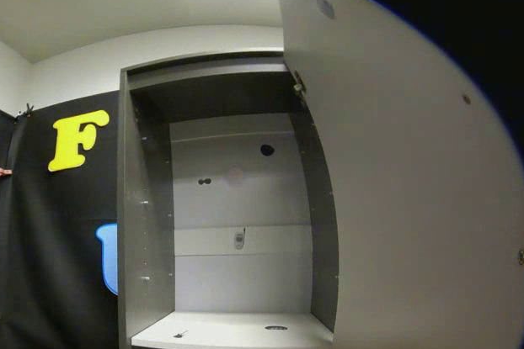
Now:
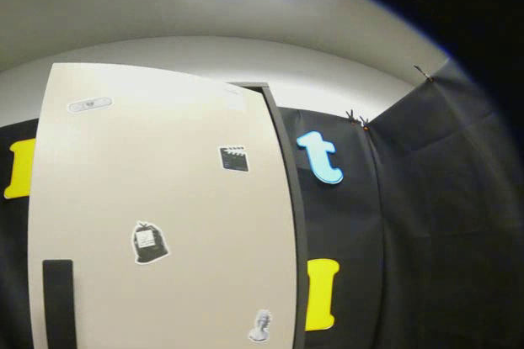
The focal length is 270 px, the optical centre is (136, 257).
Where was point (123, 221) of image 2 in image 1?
moved
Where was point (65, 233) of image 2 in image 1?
moved
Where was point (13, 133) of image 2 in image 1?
[54, 113]
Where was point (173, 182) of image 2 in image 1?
moved
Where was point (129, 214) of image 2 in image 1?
moved
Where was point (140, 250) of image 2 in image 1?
moved
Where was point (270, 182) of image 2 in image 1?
moved
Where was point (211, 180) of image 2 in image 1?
moved
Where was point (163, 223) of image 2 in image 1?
moved
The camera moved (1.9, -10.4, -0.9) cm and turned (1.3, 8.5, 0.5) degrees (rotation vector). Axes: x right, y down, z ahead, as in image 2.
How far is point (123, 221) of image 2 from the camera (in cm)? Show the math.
Match in image 1: it moved, so can't triangulate
Depth ≈ 31.9 cm
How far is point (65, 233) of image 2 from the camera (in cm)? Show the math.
Match in image 1: it moved, so can't triangulate
Depth ≈ 31.3 cm
